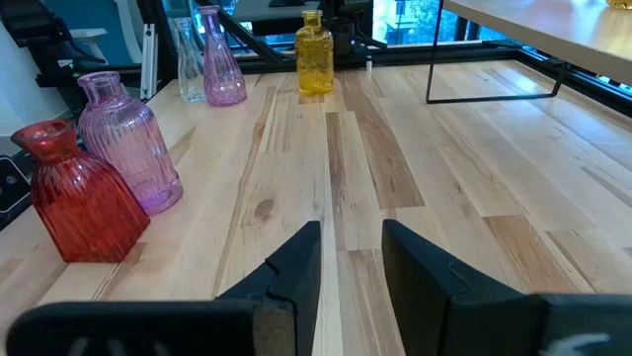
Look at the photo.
Tip to tip, the red vase seen at x=95, y=219 measures about 0.118 meters.
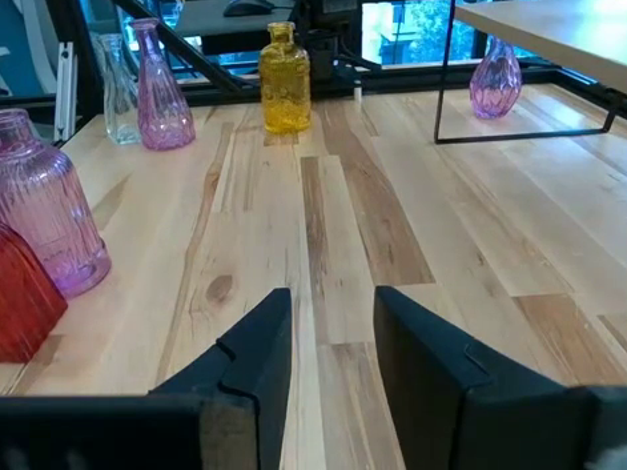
Tip to tip, the yellow vase seen at x=282, y=61 measures about 0.129 meters.
